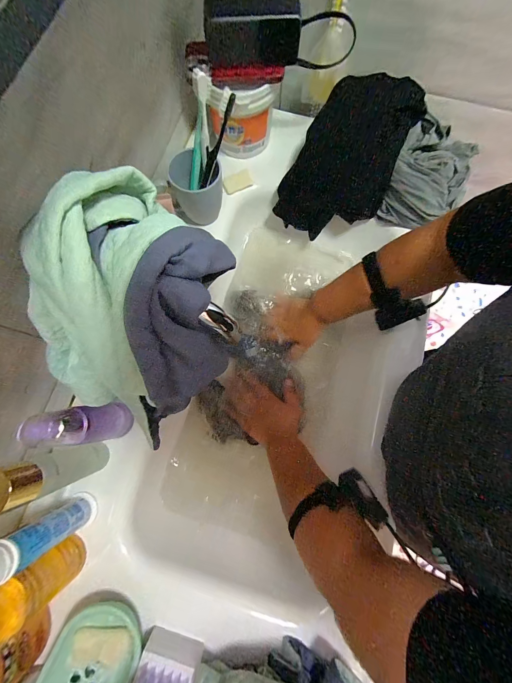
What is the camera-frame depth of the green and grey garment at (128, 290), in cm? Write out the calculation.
Edge pixels: (29, 220), (215, 379)
Actual size across the view: about 19.9 cm
Size in the image = sqrt((215 - 29)^2 + (379 - 220)^2) = 245 px
Focal length: about 260 px
Distance from the camera = focal length * actual size / size in the image = 260 * 19.9 / 245 = 21.1 cm
